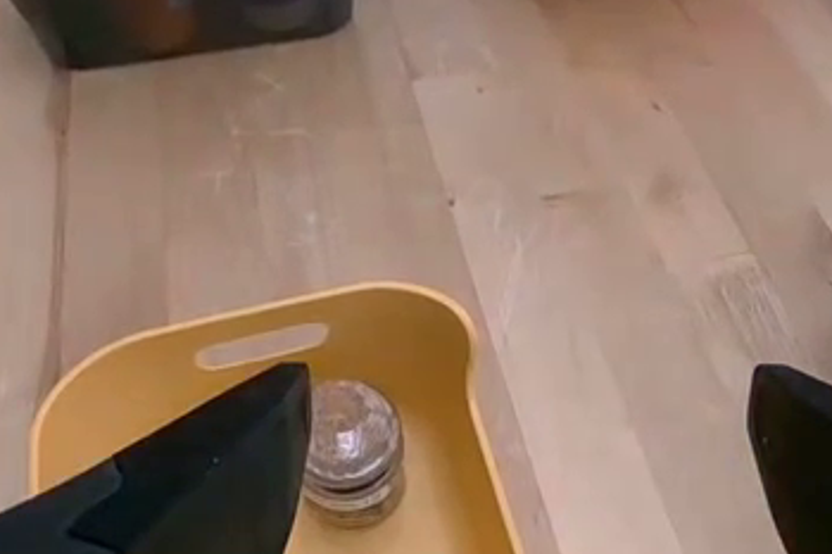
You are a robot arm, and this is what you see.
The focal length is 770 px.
Q: Give the fingertip-relative position of the yellow plastic bin @ 445,438, gripper frame.
A: 1 in left, 5 in down, 6 in forward
Q: how far left or right do the fingers have to go to be in line with the grey lid @ 341,450
A: 2 in left
Q: how far is the grey lid @ 341,450 in front of gripper along the direction its pointing
A: 5 in
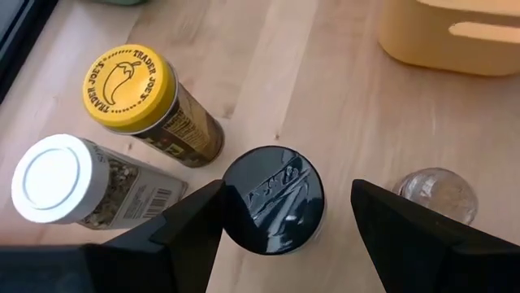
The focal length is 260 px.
Q: Give the fingertip-relative position of the yellow-lidded jar @ 129,88, gripper frame.
A: 3 in left, 2 in up, 1 in forward
Q: how far left or right do the fingers have to go to be in line with the white-lidded jar @ 55,177
A: 4 in left
